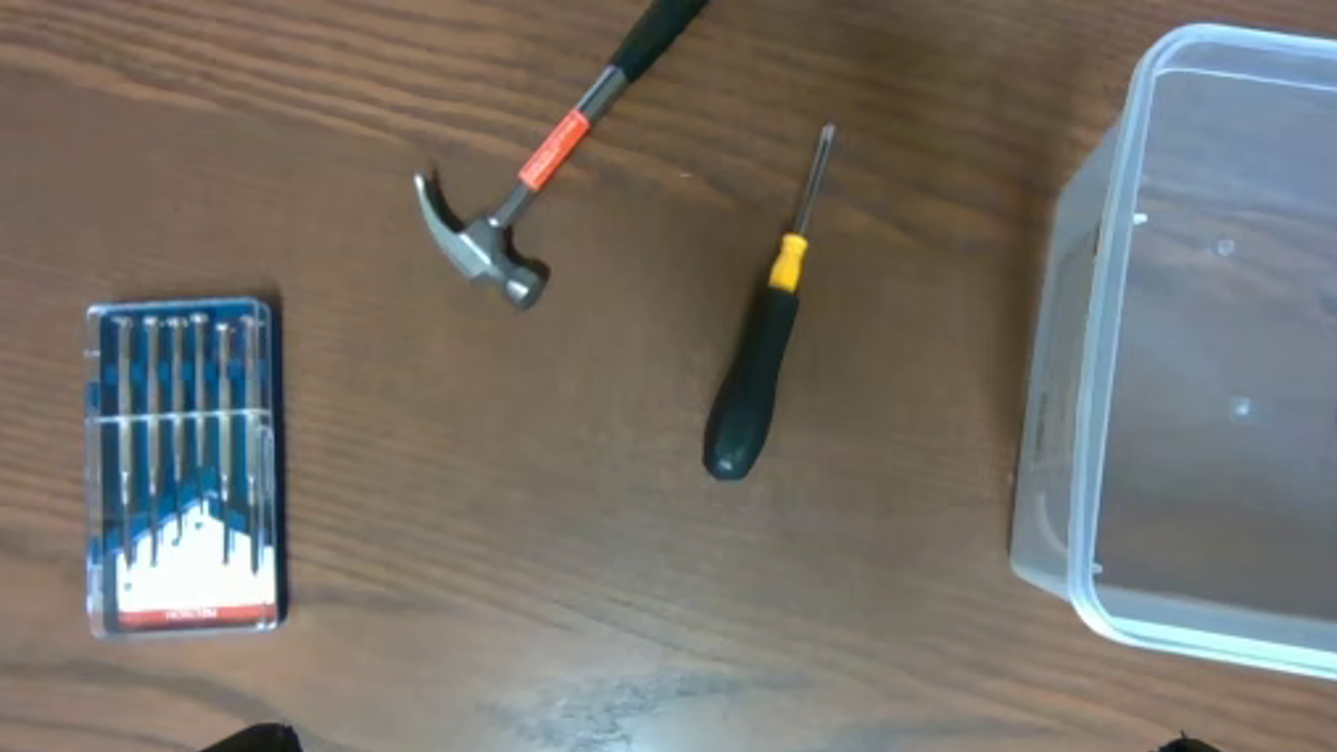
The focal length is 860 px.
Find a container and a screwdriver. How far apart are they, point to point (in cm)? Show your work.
Container: pixel (1293, 473), depth ≈ 34.0 cm
Screwdriver: pixel (737, 431), depth ≈ 33.2 cm
Difference across the image ≈ 22.3 cm
Depth difference = 34.0 − 33.2 = 0.8 cm
Total distance = √(difference across the image² + depth difference²) = √(22.3² + 0.8²) = 22.3 cm
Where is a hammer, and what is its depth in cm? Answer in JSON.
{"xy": [473, 241], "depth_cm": 34.2}
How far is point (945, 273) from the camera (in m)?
0.346
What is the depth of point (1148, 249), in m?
0.345
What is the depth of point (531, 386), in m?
0.345
